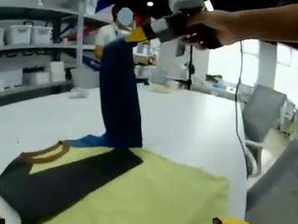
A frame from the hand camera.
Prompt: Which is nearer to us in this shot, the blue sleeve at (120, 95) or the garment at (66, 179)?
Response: the garment

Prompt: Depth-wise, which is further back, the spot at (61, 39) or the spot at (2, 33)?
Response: the spot at (61, 39)

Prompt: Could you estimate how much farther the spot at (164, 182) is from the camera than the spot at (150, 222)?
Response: about 107 mm

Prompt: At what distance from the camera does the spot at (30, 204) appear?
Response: about 204 mm

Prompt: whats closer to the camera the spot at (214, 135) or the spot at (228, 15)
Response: the spot at (228, 15)

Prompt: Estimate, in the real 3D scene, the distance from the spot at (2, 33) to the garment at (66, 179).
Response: about 2144 mm

